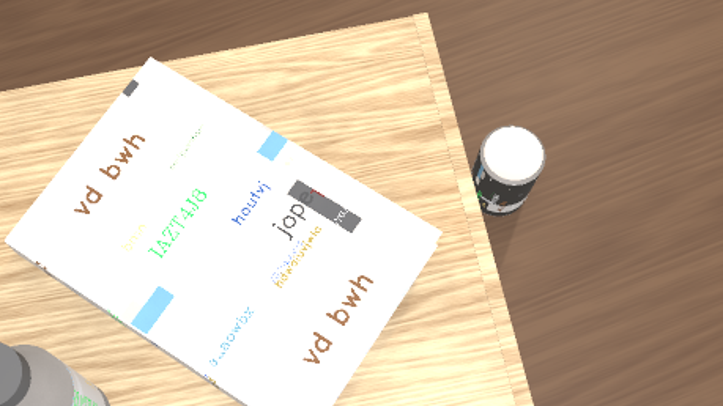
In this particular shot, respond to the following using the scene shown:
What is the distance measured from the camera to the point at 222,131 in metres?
0.566

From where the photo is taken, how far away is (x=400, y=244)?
54.4cm

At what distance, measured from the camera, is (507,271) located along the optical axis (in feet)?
3.707

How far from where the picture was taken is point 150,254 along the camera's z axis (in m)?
0.536

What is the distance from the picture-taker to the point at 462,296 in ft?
1.838

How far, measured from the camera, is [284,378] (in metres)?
0.513

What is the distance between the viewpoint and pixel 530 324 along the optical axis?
3.631 feet

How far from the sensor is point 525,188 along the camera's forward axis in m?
1.074

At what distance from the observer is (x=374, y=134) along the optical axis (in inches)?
23.51
